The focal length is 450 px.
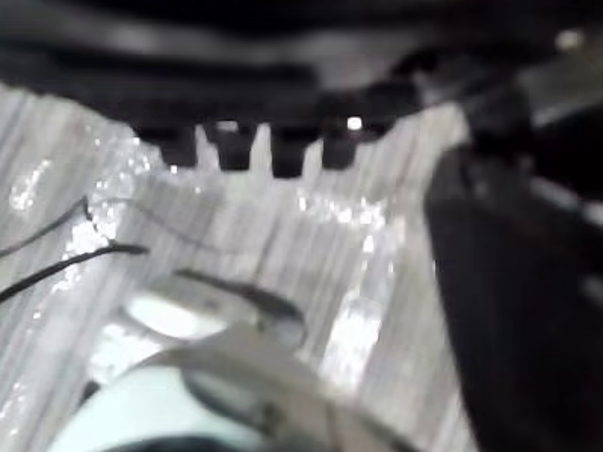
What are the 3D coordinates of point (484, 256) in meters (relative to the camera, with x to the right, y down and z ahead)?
(0.024, 0.004, 0.063)

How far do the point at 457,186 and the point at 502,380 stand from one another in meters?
0.029

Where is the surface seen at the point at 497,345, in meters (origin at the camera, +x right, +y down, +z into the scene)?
(0.027, 0.016, 0.067)

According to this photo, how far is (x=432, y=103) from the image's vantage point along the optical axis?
6.6 centimetres

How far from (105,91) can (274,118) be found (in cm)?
2.6

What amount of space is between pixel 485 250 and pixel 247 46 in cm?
4.0

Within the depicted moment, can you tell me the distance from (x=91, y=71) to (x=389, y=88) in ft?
0.133

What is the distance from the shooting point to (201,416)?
97mm

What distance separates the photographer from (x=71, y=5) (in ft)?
0.157

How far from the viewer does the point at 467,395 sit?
7.3 centimetres

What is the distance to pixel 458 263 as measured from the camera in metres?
0.066

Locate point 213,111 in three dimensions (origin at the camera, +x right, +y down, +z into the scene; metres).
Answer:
(-0.014, -0.018, 0.068)

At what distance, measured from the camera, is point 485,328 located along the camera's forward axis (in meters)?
0.067

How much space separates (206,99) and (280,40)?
16 mm

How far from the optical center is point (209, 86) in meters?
0.059

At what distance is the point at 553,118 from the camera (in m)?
0.058

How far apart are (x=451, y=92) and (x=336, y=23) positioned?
0.068 feet

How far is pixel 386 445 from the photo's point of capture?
0.101 metres
